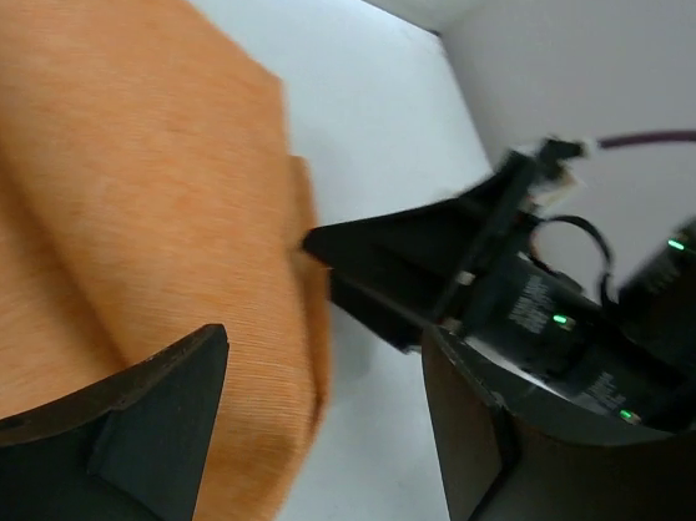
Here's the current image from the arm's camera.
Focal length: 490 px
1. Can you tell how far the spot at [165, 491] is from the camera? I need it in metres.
0.10 metres.
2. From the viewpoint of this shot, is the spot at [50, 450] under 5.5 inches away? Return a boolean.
True
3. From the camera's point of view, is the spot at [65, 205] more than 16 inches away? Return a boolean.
False
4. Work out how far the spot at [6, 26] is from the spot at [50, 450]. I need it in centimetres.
19 centimetres.
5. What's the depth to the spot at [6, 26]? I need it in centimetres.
18 centimetres.
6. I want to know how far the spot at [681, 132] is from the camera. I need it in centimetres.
62 centimetres.
